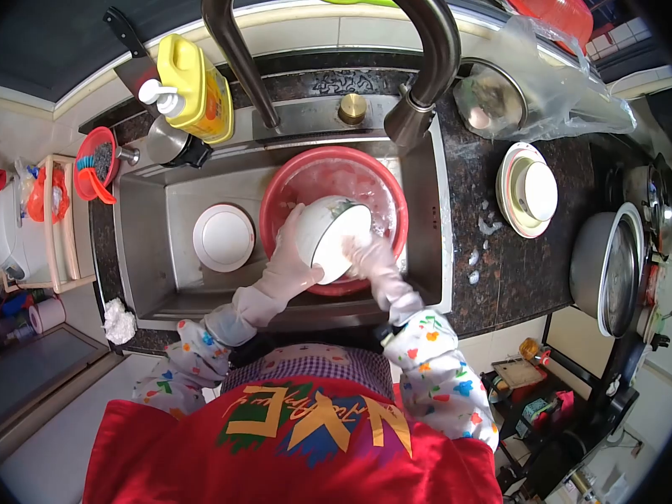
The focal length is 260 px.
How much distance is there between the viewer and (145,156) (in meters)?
0.421

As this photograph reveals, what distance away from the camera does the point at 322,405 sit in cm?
21.7

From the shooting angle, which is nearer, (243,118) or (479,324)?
(243,118)

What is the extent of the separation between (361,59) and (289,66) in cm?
52.4

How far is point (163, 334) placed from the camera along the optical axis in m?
0.476

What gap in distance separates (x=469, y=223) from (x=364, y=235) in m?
0.221

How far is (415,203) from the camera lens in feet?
1.975

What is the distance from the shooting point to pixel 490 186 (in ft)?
1.526

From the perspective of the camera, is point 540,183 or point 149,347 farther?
point 149,347

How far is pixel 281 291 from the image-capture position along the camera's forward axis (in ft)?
1.181

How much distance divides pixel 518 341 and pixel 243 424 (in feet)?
5.705

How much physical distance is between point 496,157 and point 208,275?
789 mm

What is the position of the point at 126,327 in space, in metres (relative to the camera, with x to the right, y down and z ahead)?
(-0.497, 0.184, 0.444)

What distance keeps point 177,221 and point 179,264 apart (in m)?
0.127

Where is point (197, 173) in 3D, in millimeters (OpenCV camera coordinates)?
(-383, -218, 618)

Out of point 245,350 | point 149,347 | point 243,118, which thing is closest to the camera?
point 245,350

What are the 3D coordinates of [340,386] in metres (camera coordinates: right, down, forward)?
(0.007, 0.158, 0.274)

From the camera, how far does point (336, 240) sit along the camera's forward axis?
1.627 feet

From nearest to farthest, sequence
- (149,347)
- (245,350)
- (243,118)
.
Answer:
1. (245,350)
2. (243,118)
3. (149,347)

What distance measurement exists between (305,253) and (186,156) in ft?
1.040

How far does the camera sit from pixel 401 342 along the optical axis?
37.1 cm

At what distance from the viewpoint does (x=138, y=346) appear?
18.98 inches
